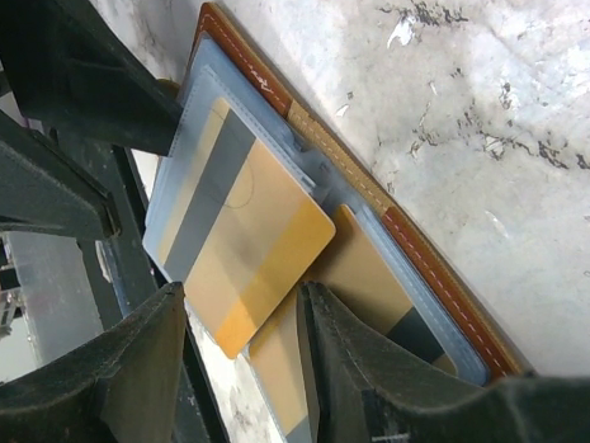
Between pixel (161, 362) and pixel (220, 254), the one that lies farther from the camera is pixel (220, 254).
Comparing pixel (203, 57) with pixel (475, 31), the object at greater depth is pixel (203, 57).
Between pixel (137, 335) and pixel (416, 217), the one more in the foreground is pixel (137, 335).
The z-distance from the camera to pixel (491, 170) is 4.2 inches.
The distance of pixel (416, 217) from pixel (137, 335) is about 2.8 inches.
